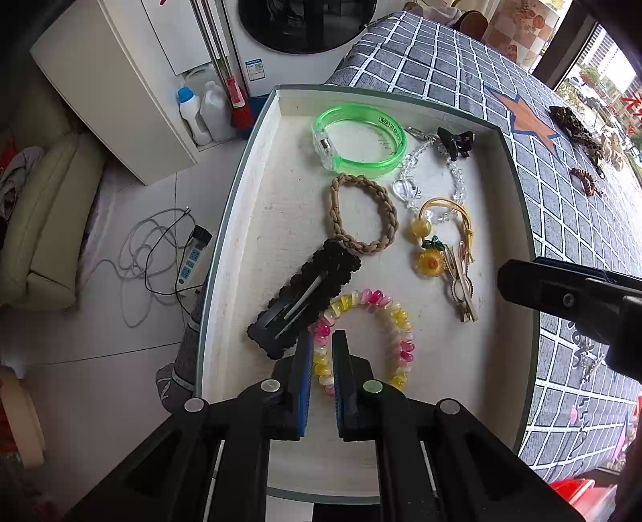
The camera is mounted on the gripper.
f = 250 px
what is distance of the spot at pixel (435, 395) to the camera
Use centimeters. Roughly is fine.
about 14 cm
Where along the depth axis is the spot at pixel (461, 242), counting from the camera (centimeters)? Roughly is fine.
about 16 cm
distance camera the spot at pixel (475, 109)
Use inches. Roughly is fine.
about 8 in
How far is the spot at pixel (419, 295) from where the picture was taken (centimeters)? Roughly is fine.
about 15 cm
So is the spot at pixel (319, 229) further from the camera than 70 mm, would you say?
yes
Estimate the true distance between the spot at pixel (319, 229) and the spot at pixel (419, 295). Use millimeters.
about 81 mm
